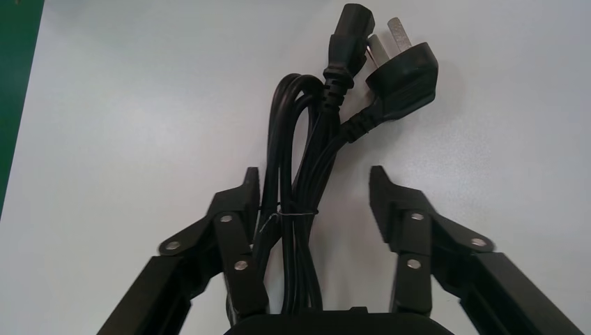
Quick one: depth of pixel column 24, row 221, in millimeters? 292 millimeters
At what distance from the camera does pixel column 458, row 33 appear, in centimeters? 22.9 centimeters
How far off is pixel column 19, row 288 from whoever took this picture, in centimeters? 29.3 centimeters
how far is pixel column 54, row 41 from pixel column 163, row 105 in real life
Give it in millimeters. 148 millimeters
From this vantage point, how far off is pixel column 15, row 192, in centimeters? 29.3 centimeters
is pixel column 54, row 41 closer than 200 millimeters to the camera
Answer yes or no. no
